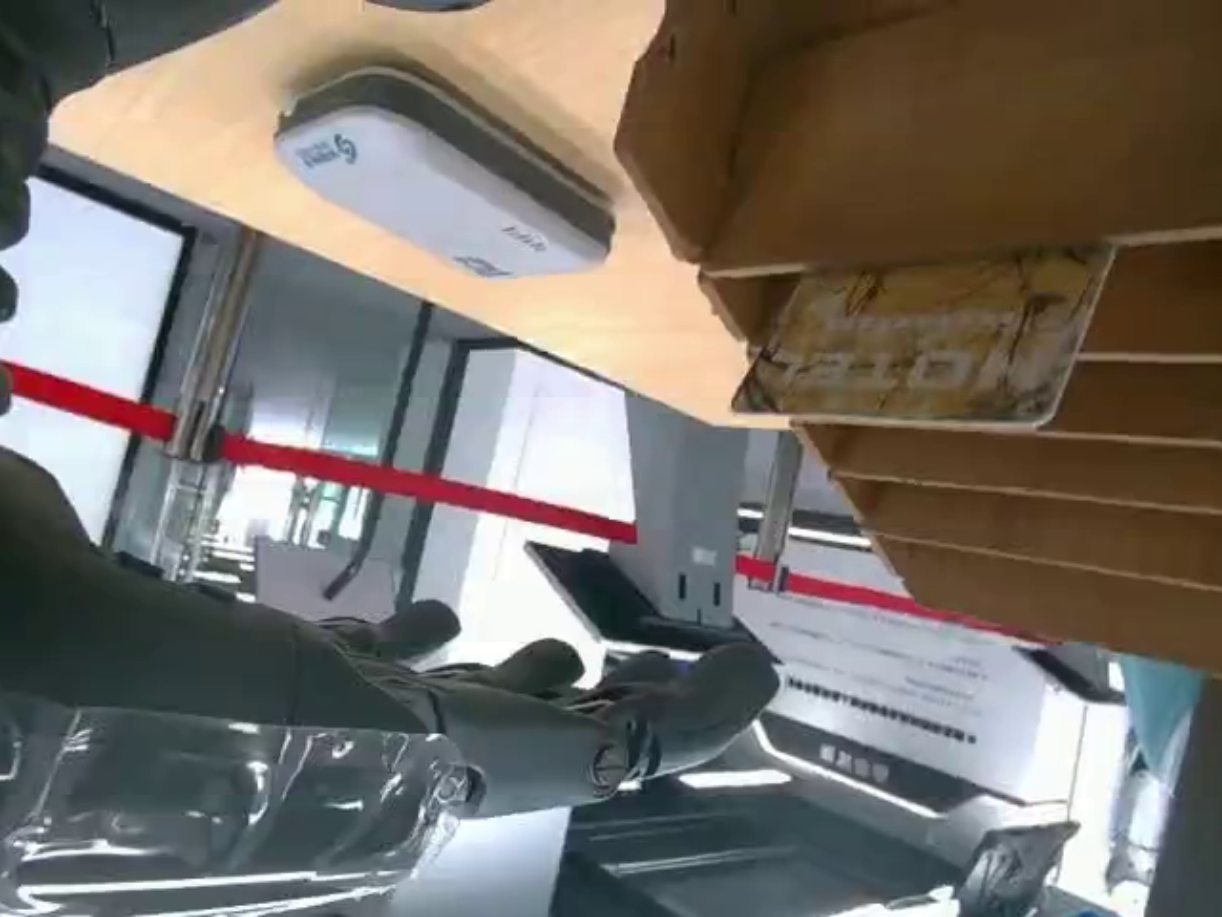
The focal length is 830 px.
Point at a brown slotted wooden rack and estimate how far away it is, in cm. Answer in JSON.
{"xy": [1072, 136], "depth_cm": 12.2}
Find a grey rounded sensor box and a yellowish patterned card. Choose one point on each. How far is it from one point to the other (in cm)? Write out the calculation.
Grey rounded sensor box: at (442, 174), depth ≈ 29.7 cm
Yellowish patterned card: at (917, 342), depth ≈ 12.4 cm
Difference in the image plane ≈ 13.0 cm
Depth difference = 29.7 − 12.4 = 17.3 cm
Total distance = √(difference in the image plane² + depth difference²) = √(13.0² + 17.3²) = 21.6 cm
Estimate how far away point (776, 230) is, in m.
0.150
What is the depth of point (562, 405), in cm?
375.6
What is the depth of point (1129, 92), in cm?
11.9
